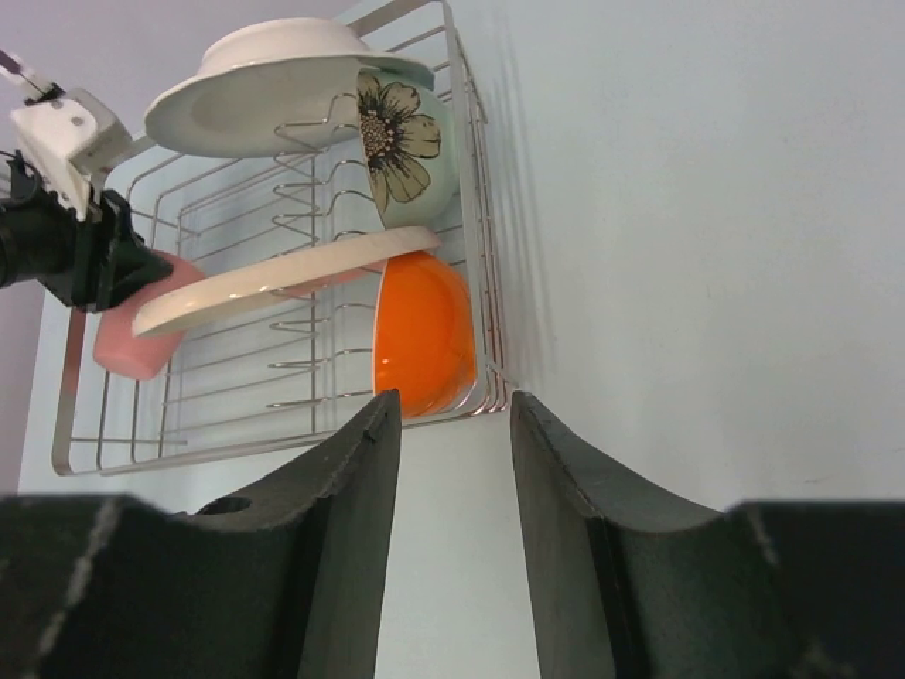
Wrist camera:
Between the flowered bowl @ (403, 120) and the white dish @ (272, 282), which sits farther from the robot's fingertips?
the flowered bowl
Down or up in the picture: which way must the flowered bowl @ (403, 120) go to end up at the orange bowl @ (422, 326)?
down
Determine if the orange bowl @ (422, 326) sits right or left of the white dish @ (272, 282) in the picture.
right
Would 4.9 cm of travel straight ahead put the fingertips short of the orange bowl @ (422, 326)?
yes
